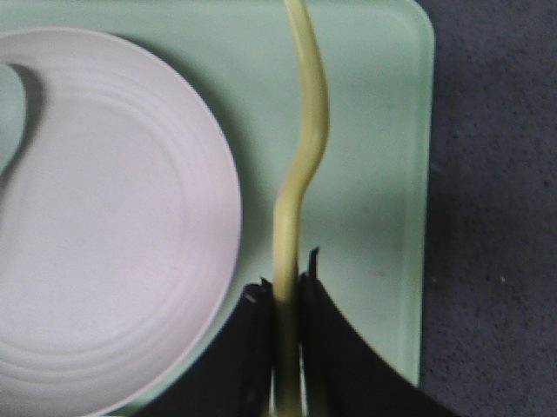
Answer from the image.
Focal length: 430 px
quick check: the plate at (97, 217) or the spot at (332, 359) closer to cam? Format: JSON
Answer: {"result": "spot at (332, 359)"}
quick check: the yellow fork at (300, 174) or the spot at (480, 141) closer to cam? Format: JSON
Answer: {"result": "yellow fork at (300, 174)"}
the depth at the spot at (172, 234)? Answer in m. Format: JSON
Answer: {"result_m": 0.261}
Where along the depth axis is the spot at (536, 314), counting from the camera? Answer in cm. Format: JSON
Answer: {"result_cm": 25.3}
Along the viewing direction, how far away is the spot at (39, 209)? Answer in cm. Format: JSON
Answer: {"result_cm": 26.3}
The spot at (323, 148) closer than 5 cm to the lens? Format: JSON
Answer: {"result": false}
